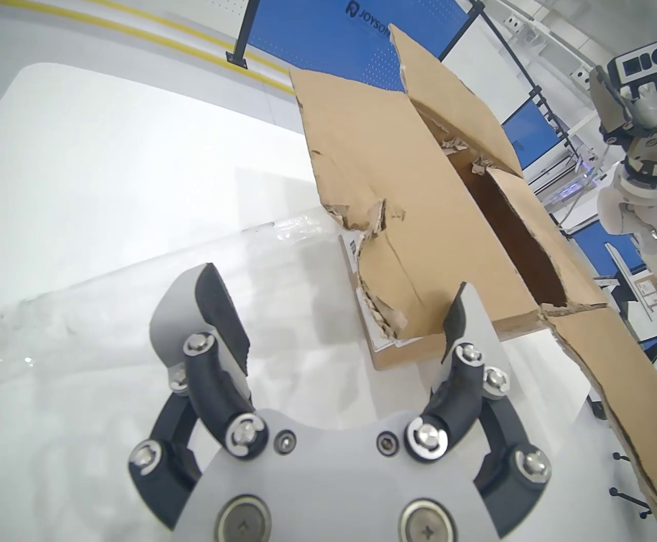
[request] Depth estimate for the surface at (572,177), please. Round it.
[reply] about 4.3 metres
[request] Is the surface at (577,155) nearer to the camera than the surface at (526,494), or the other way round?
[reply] the surface at (526,494)
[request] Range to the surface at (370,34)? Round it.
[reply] about 1.7 metres
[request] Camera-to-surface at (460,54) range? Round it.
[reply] about 1.9 metres
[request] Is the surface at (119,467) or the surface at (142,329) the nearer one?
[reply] the surface at (119,467)
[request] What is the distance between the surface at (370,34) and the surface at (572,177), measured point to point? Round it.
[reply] about 5.0 metres
